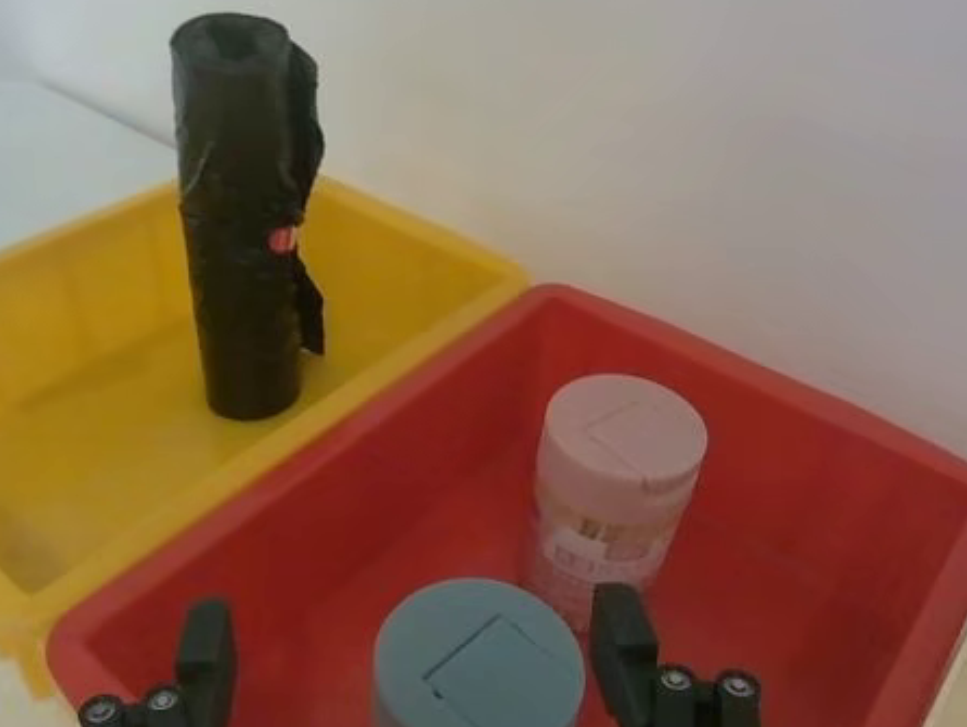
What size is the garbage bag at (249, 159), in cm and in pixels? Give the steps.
Physical size ~ 15.6 cm
Edges: (242, 14), (264, 417)
Size in pixels = sqrt((264 - 242)**2 + (417 - 14)**2) = 404 px
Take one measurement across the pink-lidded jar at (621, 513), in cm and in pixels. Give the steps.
Physical size ~ 4.4 cm
Edges: (537, 487), (676, 530)
Size in pixels = sqrt((676 - 537)**2 + (530 - 487)**2) = 145 px
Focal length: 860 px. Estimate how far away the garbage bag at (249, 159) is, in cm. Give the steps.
Distance from the camera = focal length * physical size / size in pixels = 860 * 15.6 / 404 = 33.2 cm
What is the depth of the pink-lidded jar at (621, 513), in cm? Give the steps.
Distance from the camera = focal length * physical size / size in pixels = 860 * 4.4 / 145 = 26.1 cm
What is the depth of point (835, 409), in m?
0.286
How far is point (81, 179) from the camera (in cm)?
52.7
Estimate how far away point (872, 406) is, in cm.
34.5
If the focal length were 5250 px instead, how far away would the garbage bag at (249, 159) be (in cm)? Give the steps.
Distance from the camera = focal length * physical size / size in pixels = 5250 * 15.6 / 404 = 202.7 cm
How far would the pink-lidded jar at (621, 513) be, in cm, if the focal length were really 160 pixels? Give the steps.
Distance from the camera = focal length * physical size / size in pixels = 160 * 4.4 / 145 = 4.9 cm
